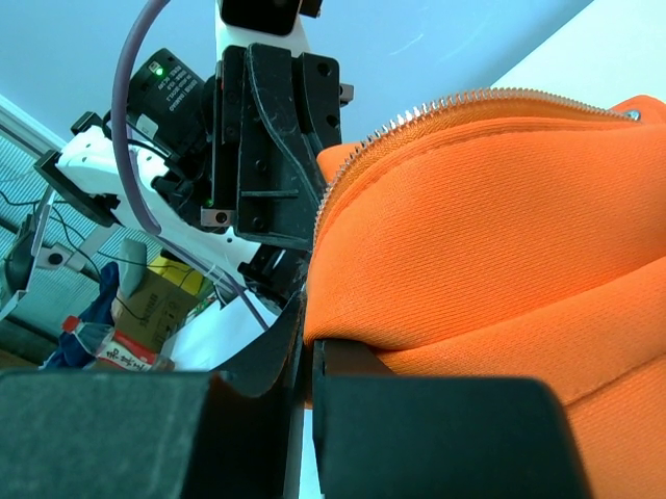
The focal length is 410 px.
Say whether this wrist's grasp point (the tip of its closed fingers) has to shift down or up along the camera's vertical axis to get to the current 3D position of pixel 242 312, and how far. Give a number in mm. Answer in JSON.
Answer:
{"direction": "down", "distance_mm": 95}

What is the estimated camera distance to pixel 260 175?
0.216m

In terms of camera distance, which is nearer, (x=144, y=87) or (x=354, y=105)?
(x=144, y=87)

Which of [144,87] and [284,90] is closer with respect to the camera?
[284,90]

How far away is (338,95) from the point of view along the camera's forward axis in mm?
222

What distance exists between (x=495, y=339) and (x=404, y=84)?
69.7 cm

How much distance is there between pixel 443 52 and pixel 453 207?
68.7 cm

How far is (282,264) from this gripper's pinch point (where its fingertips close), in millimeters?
346

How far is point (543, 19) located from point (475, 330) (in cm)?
75.8

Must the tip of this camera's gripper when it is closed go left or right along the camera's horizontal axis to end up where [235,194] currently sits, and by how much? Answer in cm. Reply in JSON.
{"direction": "left", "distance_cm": 4.8}

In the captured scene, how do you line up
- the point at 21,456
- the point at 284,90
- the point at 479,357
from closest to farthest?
the point at 21,456
the point at 479,357
the point at 284,90

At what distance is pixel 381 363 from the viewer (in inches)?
3.21

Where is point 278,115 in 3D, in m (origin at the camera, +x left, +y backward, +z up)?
(0.027, -0.199, 0.069)

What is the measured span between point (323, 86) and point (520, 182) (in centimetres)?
14.9

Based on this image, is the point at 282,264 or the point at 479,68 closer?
the point at 282,264

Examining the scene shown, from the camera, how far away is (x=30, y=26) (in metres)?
0.593

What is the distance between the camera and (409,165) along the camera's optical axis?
104mm

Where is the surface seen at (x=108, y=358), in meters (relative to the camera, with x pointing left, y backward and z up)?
(0.436, -0.785, -0.199)

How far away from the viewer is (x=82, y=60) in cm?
61.7

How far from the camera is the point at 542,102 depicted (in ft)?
0.373

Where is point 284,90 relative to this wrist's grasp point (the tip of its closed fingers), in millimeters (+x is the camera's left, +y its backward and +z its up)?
(18, -57, 100)

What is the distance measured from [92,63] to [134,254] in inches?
23.89

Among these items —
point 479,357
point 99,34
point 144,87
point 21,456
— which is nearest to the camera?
point 21,456

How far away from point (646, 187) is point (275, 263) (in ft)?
1.368

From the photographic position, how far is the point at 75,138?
0.458 m

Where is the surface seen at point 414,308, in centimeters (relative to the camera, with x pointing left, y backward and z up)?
(-1.9, -9.4, -1.2)

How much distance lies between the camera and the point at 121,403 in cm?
3.2
